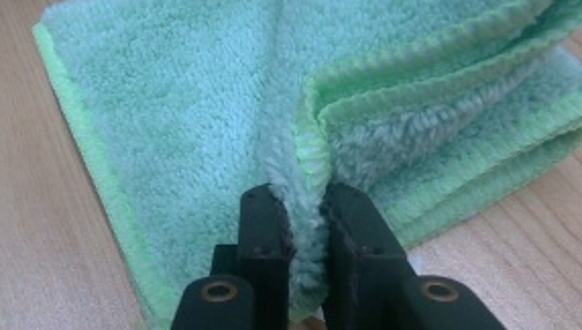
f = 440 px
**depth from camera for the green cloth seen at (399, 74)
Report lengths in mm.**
97 millimeters

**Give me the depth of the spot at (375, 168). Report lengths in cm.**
9.9 centimeters

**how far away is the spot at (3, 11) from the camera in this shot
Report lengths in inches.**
7.1 inches

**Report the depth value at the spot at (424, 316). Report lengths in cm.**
6.2 centimeters

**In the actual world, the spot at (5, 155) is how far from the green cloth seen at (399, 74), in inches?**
5.1 inches

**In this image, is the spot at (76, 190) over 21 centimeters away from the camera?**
no

